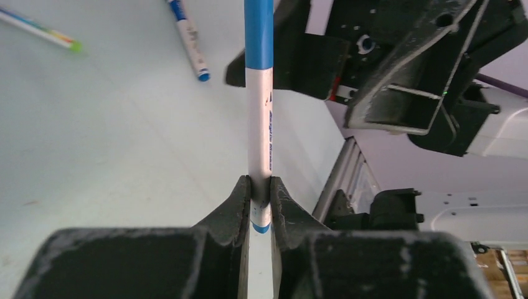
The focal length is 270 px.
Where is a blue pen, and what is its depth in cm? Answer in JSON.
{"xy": [253, 81], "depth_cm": 11.8}
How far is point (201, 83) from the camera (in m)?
0.348
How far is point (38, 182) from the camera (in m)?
0.192
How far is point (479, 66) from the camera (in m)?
0.231
